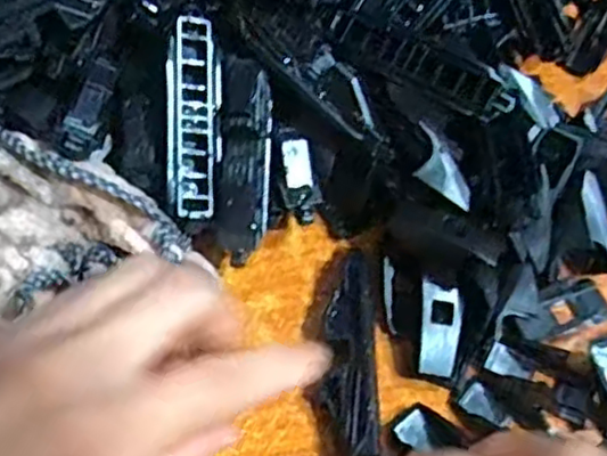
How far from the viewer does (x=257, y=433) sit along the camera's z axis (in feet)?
0.88

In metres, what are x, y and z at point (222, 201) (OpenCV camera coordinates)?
(-0.029, -0.010, 0.276)

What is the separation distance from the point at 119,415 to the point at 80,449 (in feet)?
0.04

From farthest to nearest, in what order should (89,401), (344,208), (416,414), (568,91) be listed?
(568,91), (344,208), (416,414), (89,401)

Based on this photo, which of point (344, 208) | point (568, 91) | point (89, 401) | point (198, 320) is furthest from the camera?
point (568, 91)

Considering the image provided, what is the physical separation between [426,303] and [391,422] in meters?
0.04

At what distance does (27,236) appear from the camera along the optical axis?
0.28 metres

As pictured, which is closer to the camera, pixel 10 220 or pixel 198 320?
pixel 198 320

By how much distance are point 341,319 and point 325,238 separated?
0.145ft

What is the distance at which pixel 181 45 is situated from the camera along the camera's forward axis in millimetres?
285

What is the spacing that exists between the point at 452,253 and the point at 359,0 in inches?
4.54

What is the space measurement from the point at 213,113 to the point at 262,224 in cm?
4.5

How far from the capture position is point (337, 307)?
279mm

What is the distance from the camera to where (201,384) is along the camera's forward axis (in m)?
0.20

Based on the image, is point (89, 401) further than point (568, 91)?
No

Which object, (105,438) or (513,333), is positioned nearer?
(105,438)

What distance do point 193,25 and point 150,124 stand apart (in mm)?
41

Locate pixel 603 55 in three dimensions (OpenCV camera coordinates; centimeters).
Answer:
(14.7, -8.5, 36.4)

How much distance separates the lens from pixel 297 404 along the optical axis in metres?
0.27

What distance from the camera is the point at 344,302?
278mm

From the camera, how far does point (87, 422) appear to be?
17.5 cm

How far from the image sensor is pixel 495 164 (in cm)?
28.8

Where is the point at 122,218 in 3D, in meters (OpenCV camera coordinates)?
(-0.064, -0.003, 0.270)
